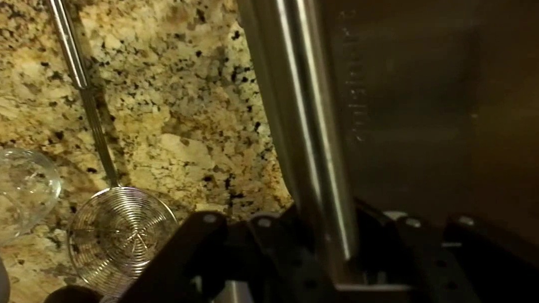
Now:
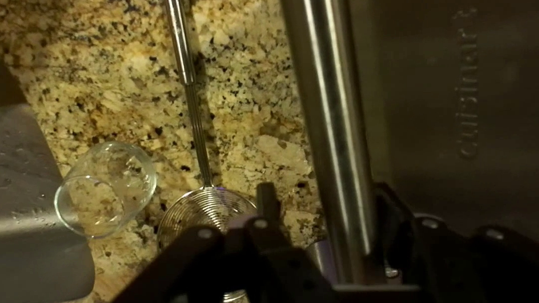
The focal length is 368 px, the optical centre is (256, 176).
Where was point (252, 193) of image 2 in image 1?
[162, 190]
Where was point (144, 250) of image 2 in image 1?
[59, 254]
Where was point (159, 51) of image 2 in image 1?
[50, 57]
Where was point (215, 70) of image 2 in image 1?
[110, 73]
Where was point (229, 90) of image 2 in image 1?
[126, 92]
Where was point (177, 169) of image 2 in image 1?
[83, 171]
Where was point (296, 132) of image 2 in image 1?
[196, 129]
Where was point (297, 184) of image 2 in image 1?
[203, 178]
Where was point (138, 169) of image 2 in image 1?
[42, 175]
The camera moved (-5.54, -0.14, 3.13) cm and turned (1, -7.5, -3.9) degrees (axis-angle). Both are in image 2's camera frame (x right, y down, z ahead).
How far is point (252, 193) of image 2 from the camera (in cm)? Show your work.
Same point in image 1: (162, 190)
Lens distortion: small
With the camera's turn undone = (162, 190) rotated by (-1, 7.5, 3.9) degrees = (211, 191)
Parallax in x = 211 - 252 = -41 px
Pixels from centre = 211 - 256 = -45 px
Depth = (focal length * move right - pixels from centre * move ahead) / parallax = (368 * (-5.54) - (-45) * 3.13) / (-41) = (-2038.72 - (-140.85)) / (-41) = -1897.87 / (-41) = 46.3 cm
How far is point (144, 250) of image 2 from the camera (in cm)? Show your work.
Same point in image 1: (59, 254)
Lens distortion: small
With the camera's turn undone = (59, 254) rotated by (-1, 7.5, 3.9) degrees = (112, 245)
Parallax in x = 112 - 144 = -32 px
Pixels from centre = 112 - 256 = -144 px
Depth = (focal length * move right - pixels from centre * move ahead) / parallax = (368 * (-5.54) - (-144) * 3.13) / (-32) = (-2038.72 - (-450.72)) / (-32) = -1588 / (-32) = 49.6 cm
